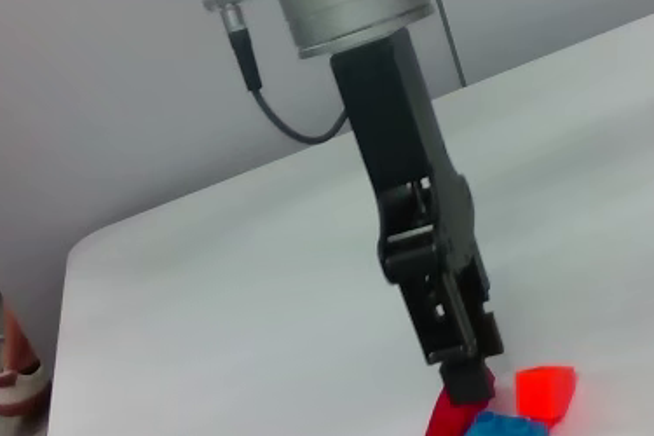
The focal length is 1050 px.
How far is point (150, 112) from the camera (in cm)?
77.6
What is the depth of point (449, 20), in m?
0.82
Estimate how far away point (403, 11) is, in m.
0.38
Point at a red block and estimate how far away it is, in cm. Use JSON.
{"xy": [546, 393], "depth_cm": 45.0}
